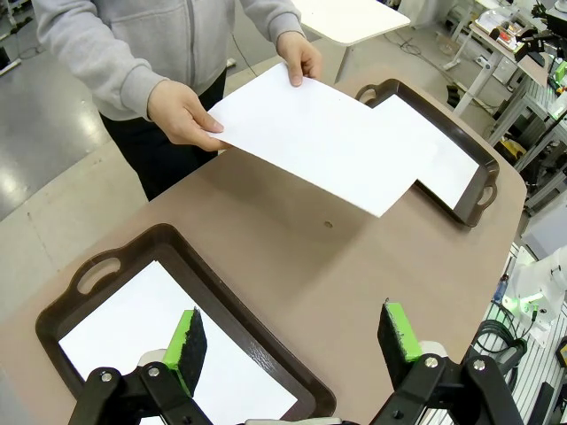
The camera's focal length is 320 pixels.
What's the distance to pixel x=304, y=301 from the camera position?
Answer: 48.7 centimetres.
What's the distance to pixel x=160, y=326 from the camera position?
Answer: 42.3 centimetres.
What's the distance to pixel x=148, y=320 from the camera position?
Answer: 42.3 centimetres.
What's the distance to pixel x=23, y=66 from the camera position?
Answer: 185.2 centimetres.
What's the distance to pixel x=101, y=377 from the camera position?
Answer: 8.3 centimetres.
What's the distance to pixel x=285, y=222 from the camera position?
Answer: 55.0 centimetres.
